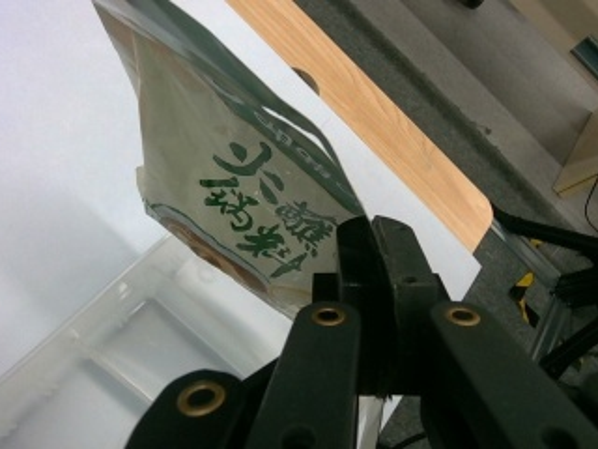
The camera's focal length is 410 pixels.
Which is nearer in depth, the point at [331, 307] or the point at [541, 40]? -> the point at [331, 307]
Which of the point at [331, 113] and the point at [552, 42] is at the greater distance from the camera? -> the point at [552, 42]
What's farther from the viewpoint: the point at [447, 101] or the point at [101, 98]? -> the point at [447, 101]
So how far away from us is the point at [14, 391] in this picture? Roughly is fine. -> 22 centimeters
Estimate, in the real 3D scene, the distance from the point at [331, 113] to the point at [331, 307]. Roughly is fine. -> 34 centimeters
